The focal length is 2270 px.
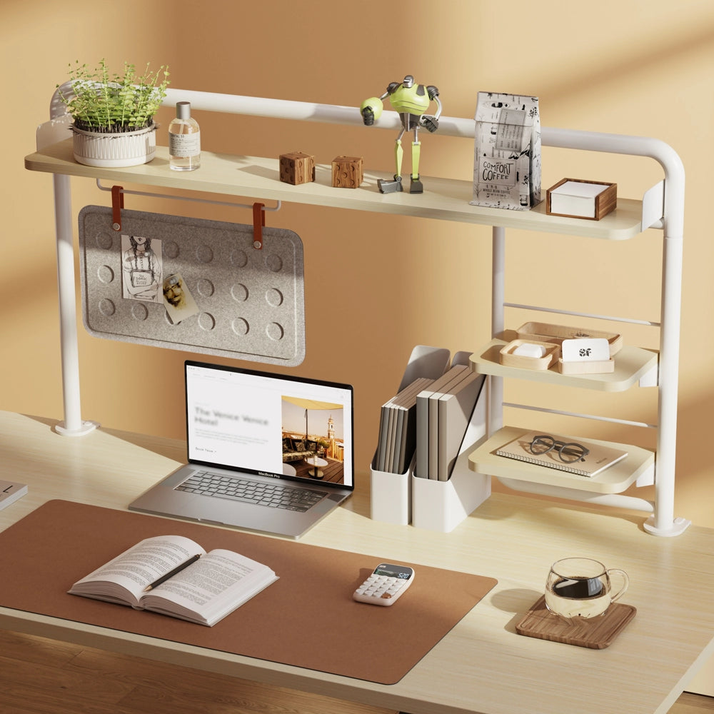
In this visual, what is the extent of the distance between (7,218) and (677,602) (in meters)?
3.57

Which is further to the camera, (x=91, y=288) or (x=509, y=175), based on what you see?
(x=91, y=288)

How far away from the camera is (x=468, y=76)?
19.0ft

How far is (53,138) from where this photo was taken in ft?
15.8

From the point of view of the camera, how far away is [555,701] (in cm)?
334

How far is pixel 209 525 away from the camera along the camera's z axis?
4.34 m

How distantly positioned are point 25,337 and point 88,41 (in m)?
1.10

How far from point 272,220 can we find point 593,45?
4.16 ft

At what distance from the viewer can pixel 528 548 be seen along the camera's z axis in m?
4.17

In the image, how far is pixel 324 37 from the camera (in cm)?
600

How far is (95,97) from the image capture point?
14.7 ft

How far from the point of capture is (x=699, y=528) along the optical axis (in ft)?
14.1

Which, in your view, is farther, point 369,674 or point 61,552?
point 61,552

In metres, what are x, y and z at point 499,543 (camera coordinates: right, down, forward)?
(0.26, 0.35, 4.20)

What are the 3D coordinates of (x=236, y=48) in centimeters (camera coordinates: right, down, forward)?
(-33, -84, 617)

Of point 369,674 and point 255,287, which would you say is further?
point 255,287

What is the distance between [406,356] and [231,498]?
184 cm

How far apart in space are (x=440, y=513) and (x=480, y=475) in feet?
0.78

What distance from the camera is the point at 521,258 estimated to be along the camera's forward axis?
5930mm

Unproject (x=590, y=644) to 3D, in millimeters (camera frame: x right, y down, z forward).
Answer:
(369, 454, 3582)

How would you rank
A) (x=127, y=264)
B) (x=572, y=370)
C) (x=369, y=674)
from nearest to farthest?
1. (x=369, y=674)
2. (x=572, y=370)
3. (x=127, y=264)

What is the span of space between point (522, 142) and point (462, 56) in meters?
1.87

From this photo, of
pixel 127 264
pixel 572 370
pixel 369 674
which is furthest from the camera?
pixel 127 264
